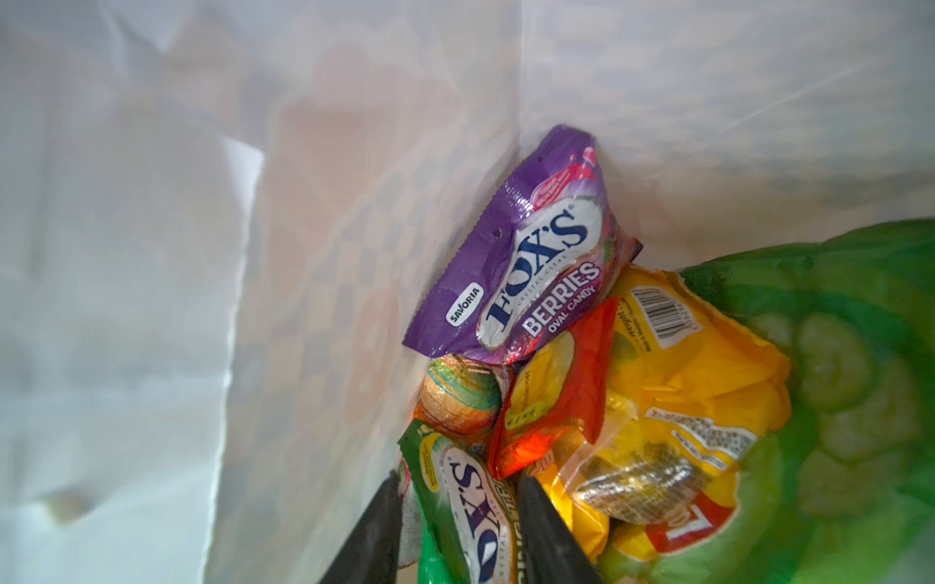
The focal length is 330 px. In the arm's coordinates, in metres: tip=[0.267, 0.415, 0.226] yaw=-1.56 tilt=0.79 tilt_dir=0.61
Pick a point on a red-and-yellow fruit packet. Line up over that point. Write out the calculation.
Red-and-yellow fruit packet: pixel (556, 385)
Going straight down, the gripper lands at: (543, 434)
Offset right in the image ~ 0.006 m
Offset up in the image ~ 0.024 m
Image right, in the arm's axes = (cos(yaw), sin(yaw)) = (cos(-1.56), sin(-1.56)) = (0.011, -1.000)
Image up, in the arm's axes = (-sin(yaw), cos(yaw)) = (1.000, 0.011)
Move = offset right * image right + offset up * image up = 0.006 * (0.011, -1.000) + 0.024 * (1.000, 0.011) = (0.024, -0.006) m
Goal = tip + move = (0.267, 0.415) + (0.024, -0.006) = (0.291, 0.409) m
Distance to move = sqrt(0.024**2 + (-0.006)**2) = 0.025 m
Already lined up (within 0.02 m)? 0.025 >= 0.02, so no
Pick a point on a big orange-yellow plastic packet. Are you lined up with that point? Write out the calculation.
Big orange-yellow plastic packet: pixel (709, 394)
Going straight down, the gripper lands at: (543, 434)
Offset right in the image ~ 0.075 m
Offset up in the image ~ 0.022 m
Image right, in the arm's axes = (cos(yaw), sin(yaw)) = (cos(-1.56), sin(-1.56)) = (0.011, -1.000)
Image up, in the arm's axes = (-sin(yaw), cos(yaw)) = (1.000, 0.011)
Move = offset right * image right + offset up * image up = 0.075 * (0.011, -1.000) + 0.022 * (1.000, 0.011) = (0.023, -0.075) m
Goal = tip + move = (0.267, 0.415) + (0.023, -0.075) = (0.290, 0.340) m
Distance to move = sqrt(0.023**2 + (-0.075)**2) = 0.078 m
Lined up (within 0.02 m)? 0.078 >= 0.02, so no
